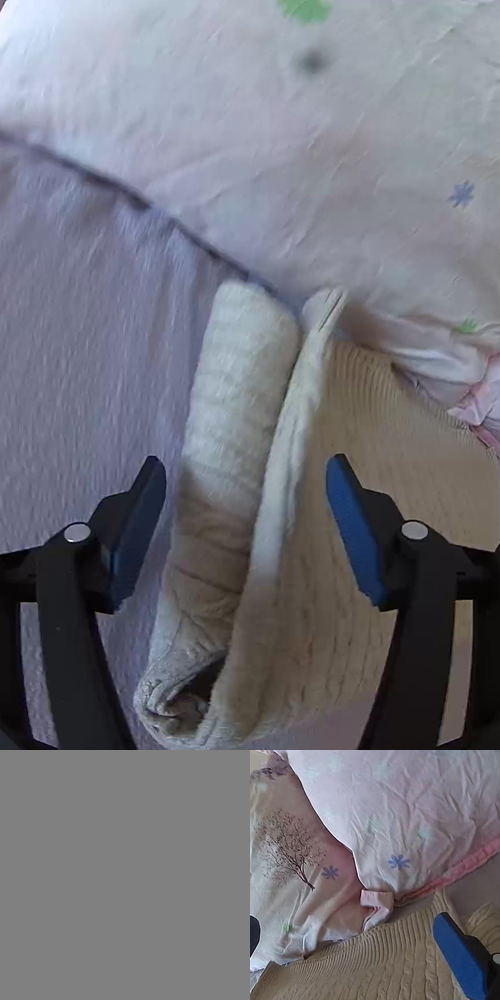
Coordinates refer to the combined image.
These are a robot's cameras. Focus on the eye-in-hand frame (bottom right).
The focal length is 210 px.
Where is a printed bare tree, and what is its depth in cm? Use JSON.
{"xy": [280, 855], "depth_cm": 34.2}
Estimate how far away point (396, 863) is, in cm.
24.3
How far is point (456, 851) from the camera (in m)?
0.208
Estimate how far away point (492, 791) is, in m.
0.159
